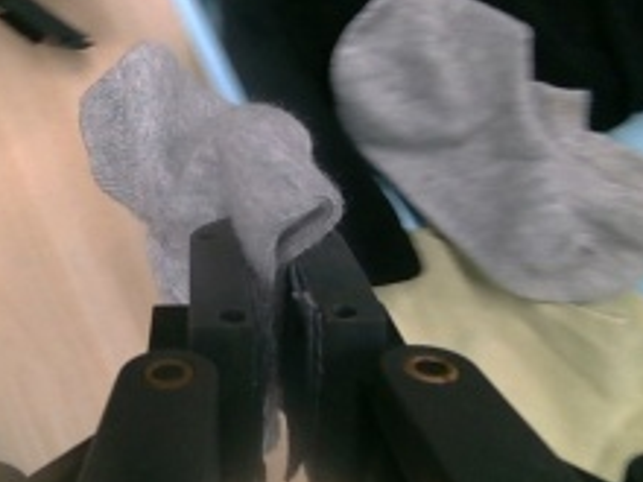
The z-distance from the camera to the spot at pixel (246, 4) is 23.6 cm.
The spot at pixel (340, 445) lies at a distance from the spot at pixel (144, 305) of about 19.7 cm.
The estimated depth of the spot at pixel (74, 430) from the camera is 25.6 cm.
